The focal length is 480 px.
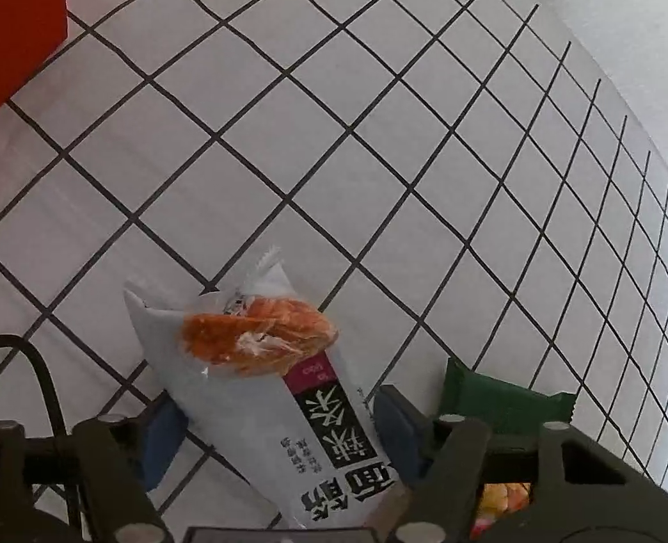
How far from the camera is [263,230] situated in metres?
0.178

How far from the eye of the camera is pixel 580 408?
0.237 meters

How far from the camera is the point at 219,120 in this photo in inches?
7.03

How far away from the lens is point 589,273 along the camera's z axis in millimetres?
258

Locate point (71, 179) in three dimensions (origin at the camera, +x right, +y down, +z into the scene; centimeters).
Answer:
(-9.3, -3.4, 15.1)

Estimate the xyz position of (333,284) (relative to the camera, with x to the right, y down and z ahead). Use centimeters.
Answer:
(0.0, 0.5, 18.6)

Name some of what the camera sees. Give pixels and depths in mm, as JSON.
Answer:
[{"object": "white packet", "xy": [266, 398], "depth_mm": 124}]

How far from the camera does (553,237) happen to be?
0.812 feet

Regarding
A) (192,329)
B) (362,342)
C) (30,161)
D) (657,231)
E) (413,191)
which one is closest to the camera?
(192,329)

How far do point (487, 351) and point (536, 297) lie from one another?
4.6 cm

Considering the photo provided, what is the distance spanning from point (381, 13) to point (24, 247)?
0.203 metres

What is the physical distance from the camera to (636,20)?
2.326 feet

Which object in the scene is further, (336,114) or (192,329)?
(336,114)

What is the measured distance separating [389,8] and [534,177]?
12.1 centimetres

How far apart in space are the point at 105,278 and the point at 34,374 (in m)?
0.042

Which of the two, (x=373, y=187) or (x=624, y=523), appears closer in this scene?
(x=624, y=523)

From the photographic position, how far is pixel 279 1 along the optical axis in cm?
20.2

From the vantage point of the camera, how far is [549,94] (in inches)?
10.81
